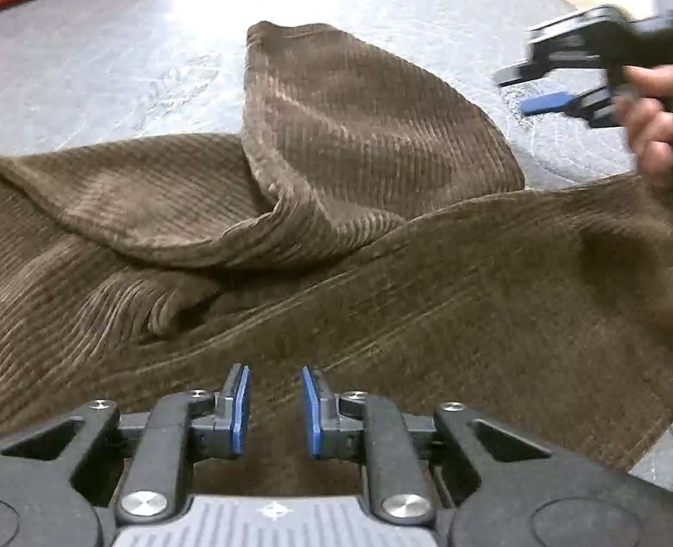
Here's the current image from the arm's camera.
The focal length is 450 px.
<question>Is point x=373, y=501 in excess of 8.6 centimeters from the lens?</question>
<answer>No.</answer>
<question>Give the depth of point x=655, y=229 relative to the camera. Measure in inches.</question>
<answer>15.1 inches.</answer>
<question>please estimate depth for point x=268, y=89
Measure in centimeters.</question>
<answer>39.6 centimeters.</answer>
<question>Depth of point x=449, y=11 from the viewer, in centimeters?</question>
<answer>62.0 centimeters.</answer>
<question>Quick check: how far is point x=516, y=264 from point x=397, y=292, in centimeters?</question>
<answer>10.7 centimeters.</answer>
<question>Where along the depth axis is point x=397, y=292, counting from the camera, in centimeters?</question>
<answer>28.7 centimeters.</answer>
